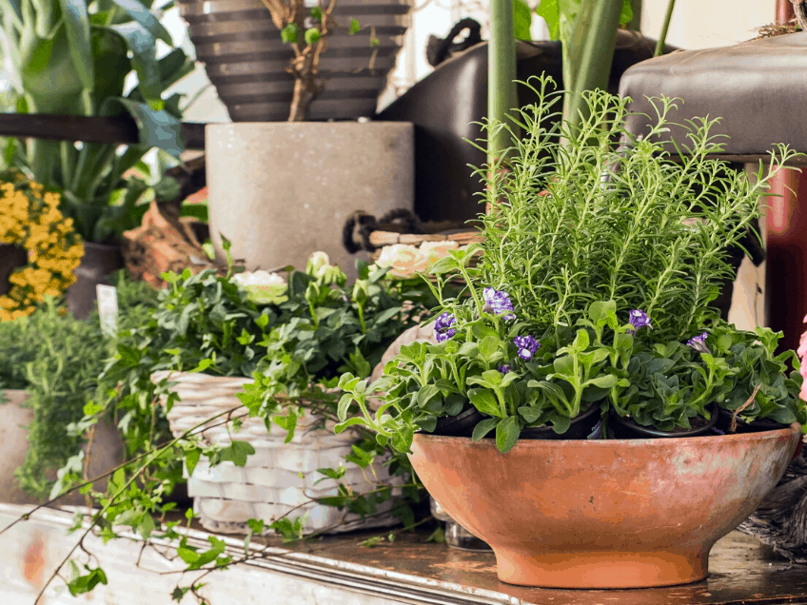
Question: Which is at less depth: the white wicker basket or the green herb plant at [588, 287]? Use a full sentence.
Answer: When the white wicker basket and the green herb plant at [588, 287] are compared by distance to the camera, the closer is the green herb plant.

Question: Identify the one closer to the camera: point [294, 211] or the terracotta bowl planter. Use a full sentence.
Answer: Out of point [294, 211] and the terracotta bowl planter, closest to the camera is the terracotta bowl planter.

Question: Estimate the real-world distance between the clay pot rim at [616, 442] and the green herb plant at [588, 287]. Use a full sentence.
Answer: distance from the clay pot rim at [616, 442] to the green herb plant at [588, 287] is roughly 0.15 m

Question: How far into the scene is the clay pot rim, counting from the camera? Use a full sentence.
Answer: The distance between the lens and the clay pot rim is 1.31 m.

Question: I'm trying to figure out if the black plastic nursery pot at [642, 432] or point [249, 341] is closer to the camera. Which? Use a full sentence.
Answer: Between the black plastic nursery pot at [642, 432] and point [249, 341], the one that comes first in depth is the black plastic nursery pot at [642, 432].

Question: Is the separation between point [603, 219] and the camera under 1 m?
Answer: no

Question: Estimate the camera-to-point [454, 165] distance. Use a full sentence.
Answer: Looking through the camera, point [454, 165] is about 2.36 m away.

